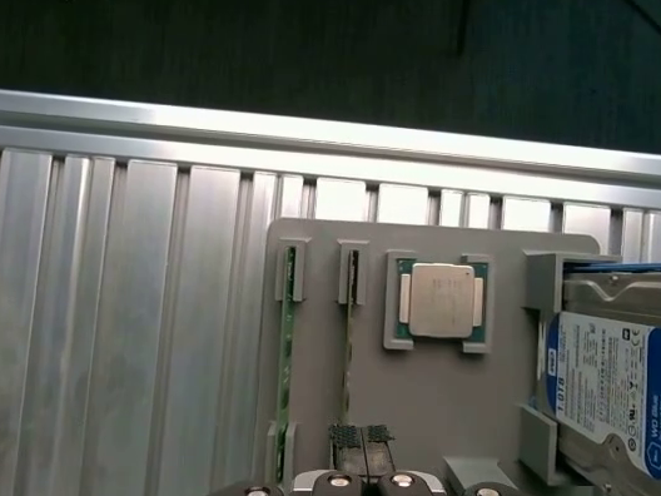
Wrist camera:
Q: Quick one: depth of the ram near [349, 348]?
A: Looks like 11.5 inches.
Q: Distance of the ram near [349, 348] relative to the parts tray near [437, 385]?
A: Roughly 2.3 inches.
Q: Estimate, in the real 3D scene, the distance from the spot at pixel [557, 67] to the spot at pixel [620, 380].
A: Estimated: 46.0 inches.
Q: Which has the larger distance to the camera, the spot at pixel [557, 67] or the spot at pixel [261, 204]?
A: Farther: the spot at pixel [557, 67]
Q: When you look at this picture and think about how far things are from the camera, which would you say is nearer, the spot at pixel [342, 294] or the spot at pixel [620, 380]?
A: The spot at pixel [620, 380] sits closer.
